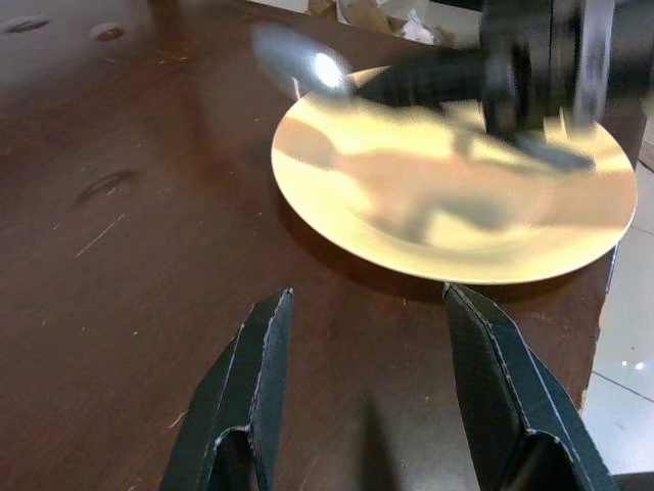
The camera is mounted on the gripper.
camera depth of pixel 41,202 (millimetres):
269
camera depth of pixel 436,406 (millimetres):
175
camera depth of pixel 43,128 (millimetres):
333
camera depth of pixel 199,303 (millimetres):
216
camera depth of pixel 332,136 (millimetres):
284
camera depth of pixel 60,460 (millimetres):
163
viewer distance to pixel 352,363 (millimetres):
190
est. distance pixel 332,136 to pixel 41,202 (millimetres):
195
